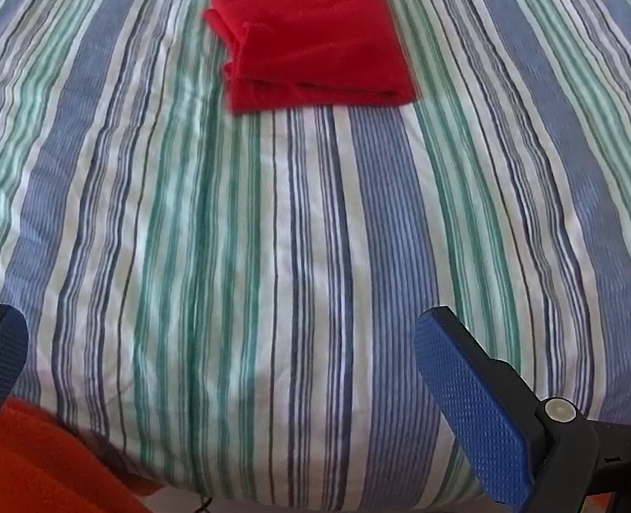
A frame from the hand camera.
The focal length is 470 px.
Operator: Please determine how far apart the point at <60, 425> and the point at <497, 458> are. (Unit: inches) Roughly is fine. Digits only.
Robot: 15
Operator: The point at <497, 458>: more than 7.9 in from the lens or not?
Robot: no
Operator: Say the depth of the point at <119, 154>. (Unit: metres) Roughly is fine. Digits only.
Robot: 0.42
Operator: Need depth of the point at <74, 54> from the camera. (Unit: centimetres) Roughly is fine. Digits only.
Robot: 48
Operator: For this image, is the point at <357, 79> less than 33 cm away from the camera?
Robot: no
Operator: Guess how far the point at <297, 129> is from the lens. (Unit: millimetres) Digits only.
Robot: 433
